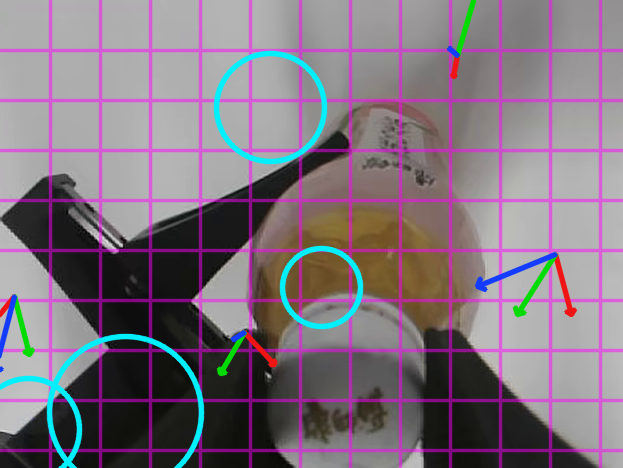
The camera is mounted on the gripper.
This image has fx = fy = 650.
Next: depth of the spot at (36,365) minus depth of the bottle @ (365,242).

The gap is 377 mm.

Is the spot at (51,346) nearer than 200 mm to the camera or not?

No

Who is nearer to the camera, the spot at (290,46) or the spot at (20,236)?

Pretty sure it's the spot at (20,236).

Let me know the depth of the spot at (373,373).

Depth: 110 mm.

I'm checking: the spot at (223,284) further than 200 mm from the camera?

Yes

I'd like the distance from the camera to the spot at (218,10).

Its depth is about 359 mm.

